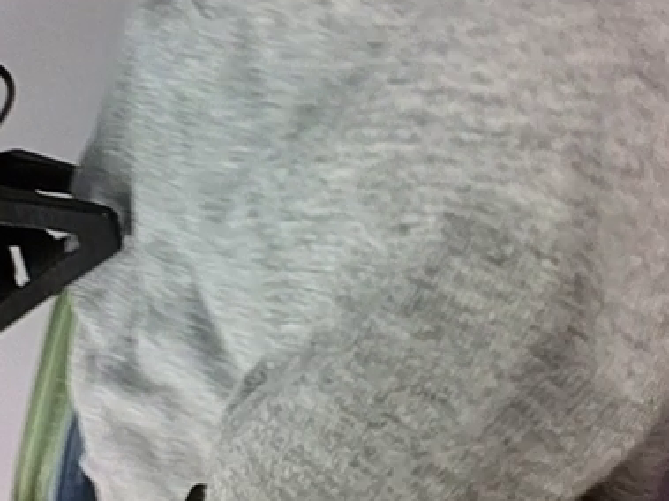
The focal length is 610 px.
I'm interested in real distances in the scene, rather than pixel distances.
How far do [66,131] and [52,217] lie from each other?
0.898ft

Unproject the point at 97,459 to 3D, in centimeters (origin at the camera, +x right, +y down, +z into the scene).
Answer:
(-8.2, 7.6, 19.5)

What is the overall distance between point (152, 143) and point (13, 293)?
8.0cm

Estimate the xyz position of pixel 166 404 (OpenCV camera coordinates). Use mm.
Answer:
(-48, 46, 168)

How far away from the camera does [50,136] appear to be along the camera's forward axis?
0.431m

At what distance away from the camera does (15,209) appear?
0.635ft

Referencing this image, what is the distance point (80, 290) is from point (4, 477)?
0.371m

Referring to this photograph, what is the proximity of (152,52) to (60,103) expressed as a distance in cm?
28.3

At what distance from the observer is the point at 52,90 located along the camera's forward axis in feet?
1.391

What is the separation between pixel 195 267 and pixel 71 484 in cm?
21.7

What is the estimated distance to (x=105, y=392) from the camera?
0.661 ft

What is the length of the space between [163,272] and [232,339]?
0.047 meters

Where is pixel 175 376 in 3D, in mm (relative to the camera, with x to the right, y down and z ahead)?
(-44, 36, 166)

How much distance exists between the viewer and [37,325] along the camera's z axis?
1.518 feet

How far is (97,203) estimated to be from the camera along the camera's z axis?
0.204m

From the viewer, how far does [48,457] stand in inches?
12.50

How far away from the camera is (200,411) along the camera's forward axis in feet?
0.502

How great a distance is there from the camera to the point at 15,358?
1.508 ft
